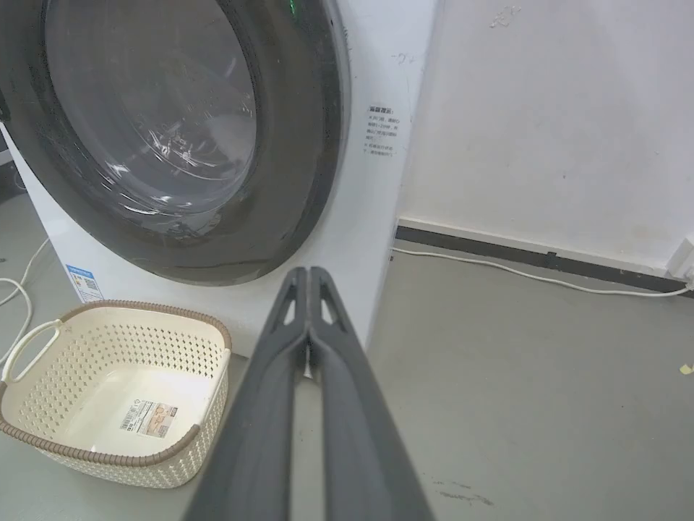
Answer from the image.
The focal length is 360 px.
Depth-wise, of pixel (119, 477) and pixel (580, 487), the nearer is pixel (119, 477).
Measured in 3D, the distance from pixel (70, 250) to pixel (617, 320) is 1.163 metres.
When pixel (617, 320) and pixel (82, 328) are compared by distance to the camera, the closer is pixel (82, 328).
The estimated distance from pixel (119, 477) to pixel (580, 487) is 0.672 metres.
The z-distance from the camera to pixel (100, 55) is 0.397 metres.
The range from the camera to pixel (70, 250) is 0.587 metres.
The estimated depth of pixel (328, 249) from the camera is 0.445 metres.
